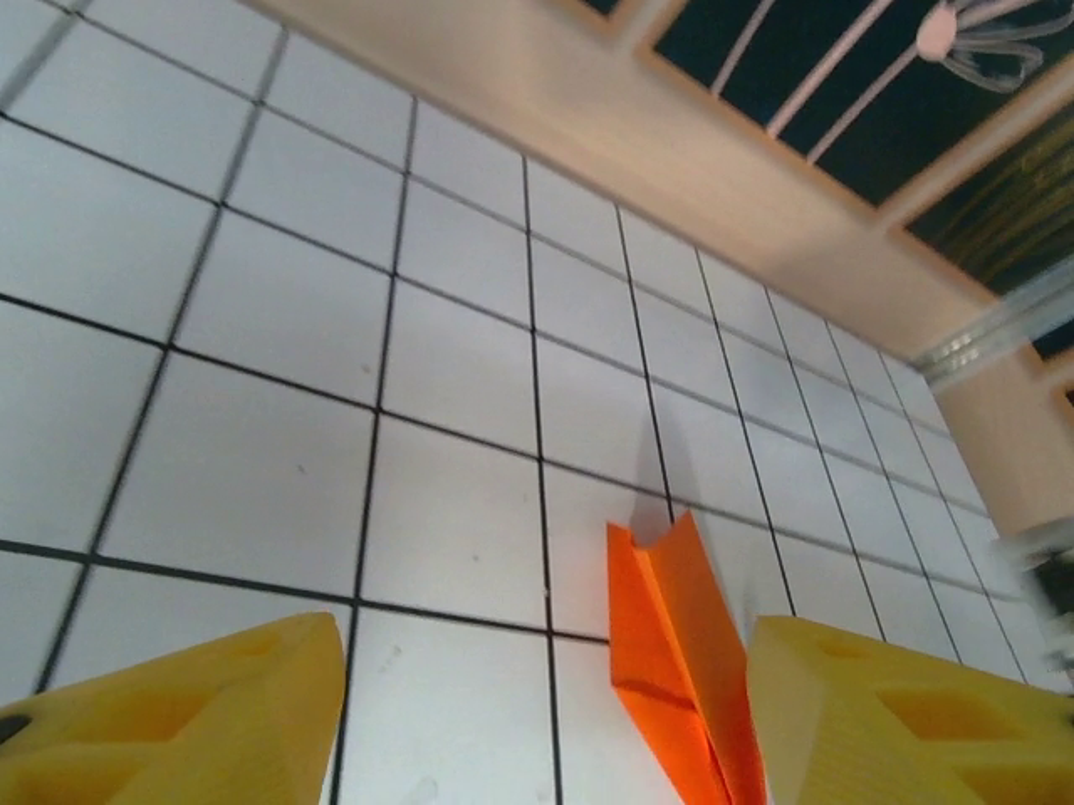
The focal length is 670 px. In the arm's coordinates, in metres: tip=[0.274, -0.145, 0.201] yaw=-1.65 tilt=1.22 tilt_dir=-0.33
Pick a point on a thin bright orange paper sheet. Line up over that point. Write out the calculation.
Thin bright orange paper sheet: pixel (677, 644)
Spot straight below the gripper: below the image
Offset right in the image ~ 0.200 m
Offset up in the image ~ 0.089 m
Image right, in the arm's axes = (cos(yaw), sin(yaw)) = (cos(-1.65), sin(-1.65)) = (-0.079, -0.997)
Image up, in the arm's axes = (-sin(yaw), cos(yaw)) = (0.997, -0.079)
Move = offset right * image right + offset up * image up = 0.200 * (-0.079, -0.997) + 0.089 * (0.997, -0.079) = (0.073, -0.206) m
Target = tip + move = (0.274, -0.145) + (0.073, -0.206) = (0.347, -0.351) m
Length of the move = sqrt(0.073**2 + (-0.206)**2) = 0.219 m
Lined up already (within 0.02 m)? 0.219 >= 0.02, so no
